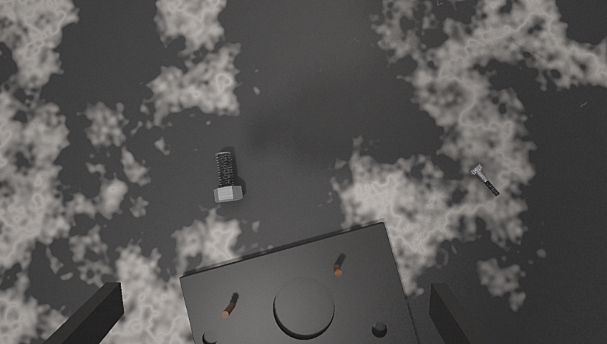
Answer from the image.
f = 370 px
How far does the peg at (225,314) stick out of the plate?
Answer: 2.2 centimeters
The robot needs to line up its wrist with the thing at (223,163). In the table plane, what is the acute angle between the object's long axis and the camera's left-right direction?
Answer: 82 degrees
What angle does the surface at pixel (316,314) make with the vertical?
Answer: 90 degrees
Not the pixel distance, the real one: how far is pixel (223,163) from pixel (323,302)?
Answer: 13.1 centimeters
